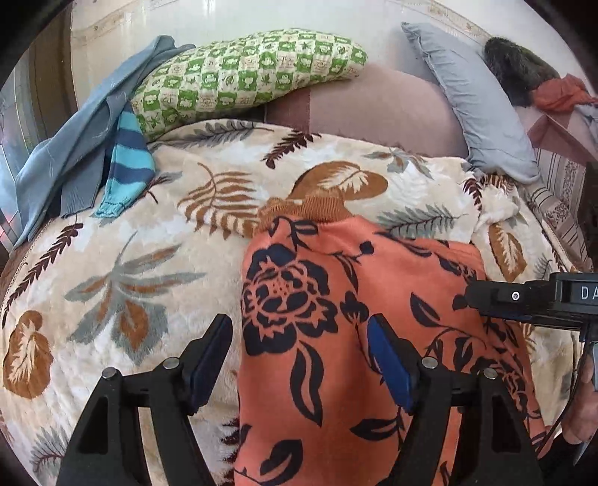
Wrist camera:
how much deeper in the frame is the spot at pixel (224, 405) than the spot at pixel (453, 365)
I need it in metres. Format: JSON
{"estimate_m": 0.022}

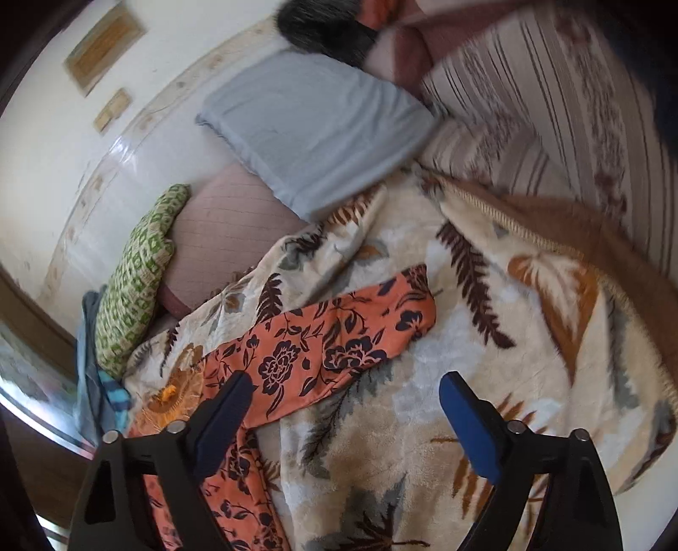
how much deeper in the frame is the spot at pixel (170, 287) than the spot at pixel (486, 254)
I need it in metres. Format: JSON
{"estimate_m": 0.305}

